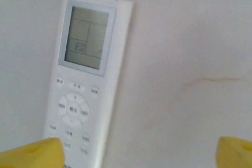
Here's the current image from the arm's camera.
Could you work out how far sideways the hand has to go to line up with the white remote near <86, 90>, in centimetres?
In the left-right direction, the white remote near <86, 90> is displaced from the claw by 4.0 centimetres left.
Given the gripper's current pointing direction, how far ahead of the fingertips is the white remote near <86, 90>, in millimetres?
Looking down the gripper's axis, the fingertips are behind the white remote near <86, 90> by 80 millimetres.
